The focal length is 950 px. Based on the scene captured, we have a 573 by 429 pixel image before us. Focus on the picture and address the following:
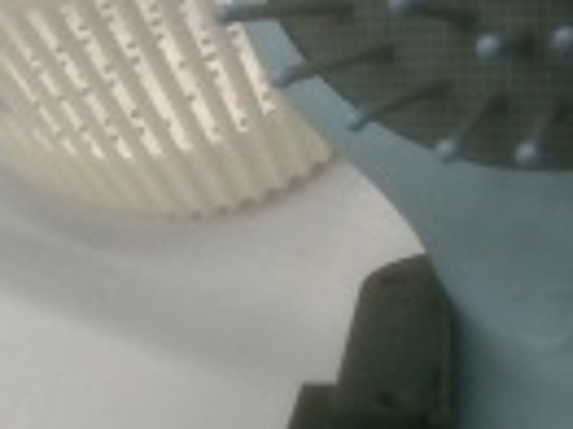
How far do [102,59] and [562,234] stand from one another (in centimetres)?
16.8

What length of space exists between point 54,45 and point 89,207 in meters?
0.080

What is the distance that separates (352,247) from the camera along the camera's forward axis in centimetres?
26.5

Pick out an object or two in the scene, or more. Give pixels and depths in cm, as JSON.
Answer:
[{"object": "hairbrush", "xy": [553, 352], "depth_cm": 8.5}, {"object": "basket", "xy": [37, 24], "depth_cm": 22.4}]

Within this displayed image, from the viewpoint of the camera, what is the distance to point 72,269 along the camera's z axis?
28.8 centimetres

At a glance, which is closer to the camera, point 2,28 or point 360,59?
point 360,59

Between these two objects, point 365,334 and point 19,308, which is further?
point 19,308

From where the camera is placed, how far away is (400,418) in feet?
0.239

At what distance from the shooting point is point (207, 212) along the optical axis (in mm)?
283

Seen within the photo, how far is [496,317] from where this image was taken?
87 mm

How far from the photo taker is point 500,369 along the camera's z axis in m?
0.087

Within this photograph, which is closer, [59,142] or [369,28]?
[369,28]

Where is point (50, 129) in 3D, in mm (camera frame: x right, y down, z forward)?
(-58, -21, 259)

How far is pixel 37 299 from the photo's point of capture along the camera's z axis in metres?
0.284

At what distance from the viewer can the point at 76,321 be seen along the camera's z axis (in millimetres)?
275

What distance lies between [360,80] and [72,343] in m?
0.200

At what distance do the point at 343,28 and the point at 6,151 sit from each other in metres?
0.214

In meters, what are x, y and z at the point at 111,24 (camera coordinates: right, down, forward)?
(-0.037, -0.042, 0.224)
